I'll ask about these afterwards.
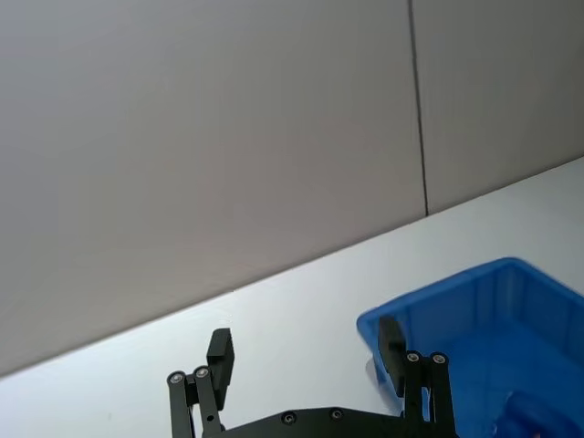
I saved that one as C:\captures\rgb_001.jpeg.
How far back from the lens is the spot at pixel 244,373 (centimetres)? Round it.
Around 39 cm
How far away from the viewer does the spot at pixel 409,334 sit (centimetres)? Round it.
Around 34 cm
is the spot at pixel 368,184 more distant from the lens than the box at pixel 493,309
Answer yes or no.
Yes
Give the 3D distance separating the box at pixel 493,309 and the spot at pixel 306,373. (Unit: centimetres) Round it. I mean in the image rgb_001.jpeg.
Around 20 cm
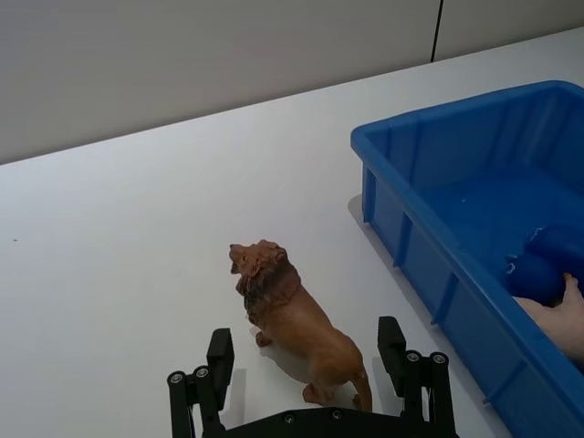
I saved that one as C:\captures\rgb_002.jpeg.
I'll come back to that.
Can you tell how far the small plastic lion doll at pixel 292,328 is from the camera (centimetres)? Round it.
Around 16 cm
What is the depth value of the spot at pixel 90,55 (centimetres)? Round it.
Around 36 cm
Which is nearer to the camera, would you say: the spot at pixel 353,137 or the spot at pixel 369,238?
The spot at pixel 353,137
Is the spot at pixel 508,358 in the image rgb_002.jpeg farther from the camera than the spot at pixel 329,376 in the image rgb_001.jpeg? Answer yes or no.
No
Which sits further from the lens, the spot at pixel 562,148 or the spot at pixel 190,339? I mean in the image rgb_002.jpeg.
The spot at pixel 562,148
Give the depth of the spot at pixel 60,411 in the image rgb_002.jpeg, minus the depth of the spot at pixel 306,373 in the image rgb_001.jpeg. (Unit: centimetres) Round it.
-18 cm
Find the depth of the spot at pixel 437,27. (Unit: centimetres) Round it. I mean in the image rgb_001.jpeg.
Around 49 cm
